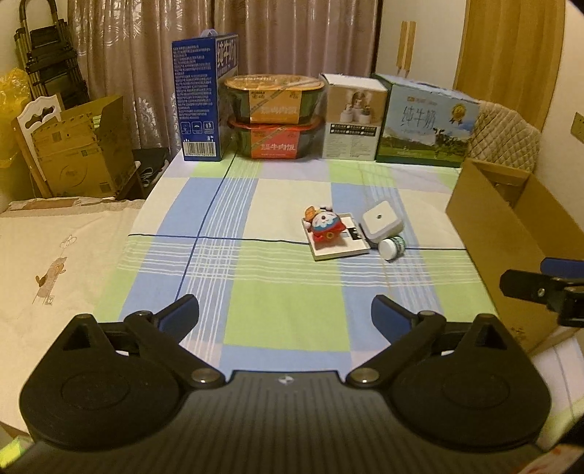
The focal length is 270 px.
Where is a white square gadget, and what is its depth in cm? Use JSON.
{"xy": [381, 220], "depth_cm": 40.1}
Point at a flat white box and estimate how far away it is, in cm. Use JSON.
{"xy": [341, 240], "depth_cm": 42.0}
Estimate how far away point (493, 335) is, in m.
0.069
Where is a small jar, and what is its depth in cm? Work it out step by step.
Position in the image: (392, 247)
Endpoints: (388, 237), (396, 259)
Size in the image = √((396 − 388)² + (259 − 237)²) = 23 px
Actual size ≈ 3.5 cm
Distance = focal length × actual size / size in the image = 270 × 3.5 / 23 = 41.1 cm
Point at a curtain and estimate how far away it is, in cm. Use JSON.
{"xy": [292, 32], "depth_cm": 115.4}
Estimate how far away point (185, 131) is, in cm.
53.3
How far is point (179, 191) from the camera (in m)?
0.499
